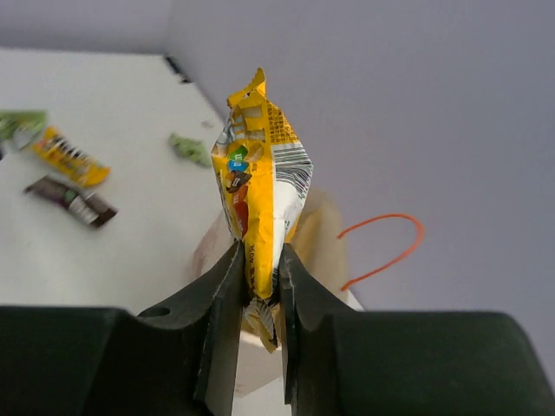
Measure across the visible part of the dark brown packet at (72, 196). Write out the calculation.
True size ~ 4.0 cm
Edges: (66, 210), (77, 187)
Apparent size = sqrt((77 - 66)**2 + (210 - 187)**2) = 25 px
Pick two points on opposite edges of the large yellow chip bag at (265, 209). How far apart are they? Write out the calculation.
True size ~ 3.6 cm
Edges: (226, 218), (305, 201)
Apparent size = sqrt((305 - 226)**2 + (218 - 201)**2) = 81 px
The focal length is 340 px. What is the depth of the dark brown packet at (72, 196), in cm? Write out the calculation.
Distance from the camera = focal length * true size / apparent size = 340 * 4.0 / 25 = 54.4 cm
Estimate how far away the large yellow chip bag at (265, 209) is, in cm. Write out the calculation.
Distance from the camera = focal length * true size / apparent size = 340 * 3.6 / 81 = 15.1 cm
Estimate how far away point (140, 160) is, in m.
0.683
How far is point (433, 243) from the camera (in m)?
0.609
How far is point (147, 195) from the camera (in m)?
0.644
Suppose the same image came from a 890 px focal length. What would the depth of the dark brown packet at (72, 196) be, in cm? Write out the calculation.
Distance from the camera = focal length * true size / apparent size = 890 * 4.0 / 25 = 142.4 cm
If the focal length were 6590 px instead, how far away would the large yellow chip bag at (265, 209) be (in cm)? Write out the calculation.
Distance from the camera = focal length * true size / apparent size = 6590 * 3.6 / 81 = 292.9 cm
